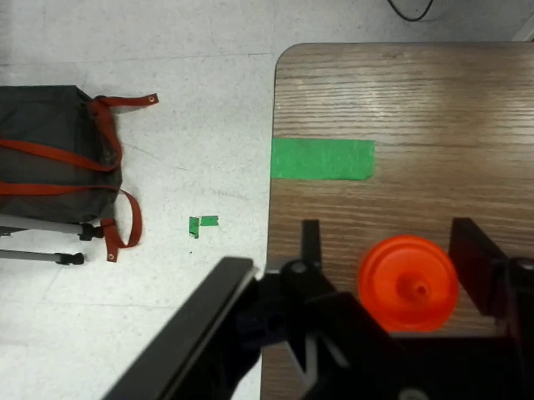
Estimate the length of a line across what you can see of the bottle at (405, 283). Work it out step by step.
Actual span: about 3.4 cm
Edges: (357, 284), (458, 283)
Span in pixels = sqrt((458 - 357)^2 + (284 - 283)^2) = 101 px
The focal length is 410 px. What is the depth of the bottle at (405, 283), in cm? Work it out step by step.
Depth = focal length * actual span / span in pixels = 410 * 3.4 / 101 = 13.8 cm
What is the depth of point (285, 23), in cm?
95.6
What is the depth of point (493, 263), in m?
0.133
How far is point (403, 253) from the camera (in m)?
0.140
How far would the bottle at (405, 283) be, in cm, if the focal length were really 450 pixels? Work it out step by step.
Depth = focal length * actual span / span in pixels = 450 * 3.4 / 101 = 15.1 cm
